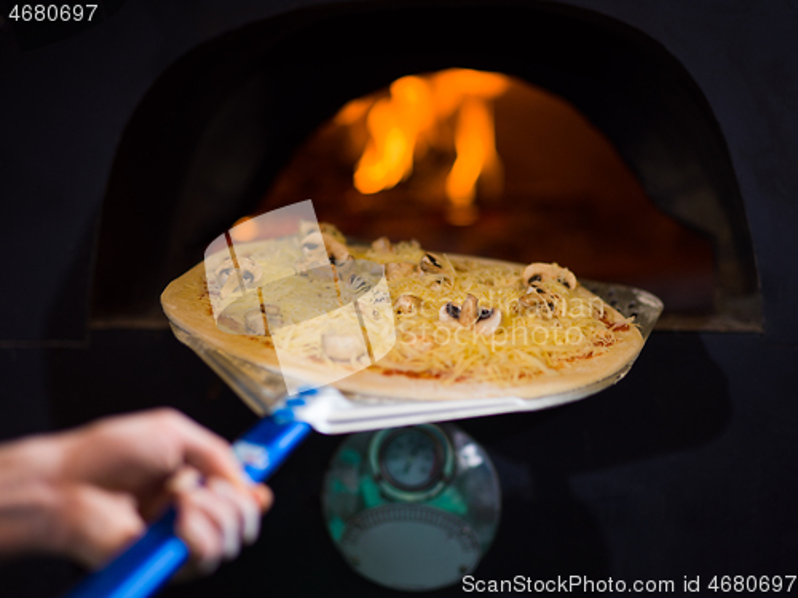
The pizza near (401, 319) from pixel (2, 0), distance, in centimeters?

Around 45.2 centimetres.

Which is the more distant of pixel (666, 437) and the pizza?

Pixel (666, 437), I'd say.

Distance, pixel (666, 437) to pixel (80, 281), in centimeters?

Close to 49.4 centimetres.

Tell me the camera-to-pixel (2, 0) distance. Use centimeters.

The camera is 57.6 centimetres from pixel (2, 0).

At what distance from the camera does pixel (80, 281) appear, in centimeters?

Looks like 57.6 centimetres.

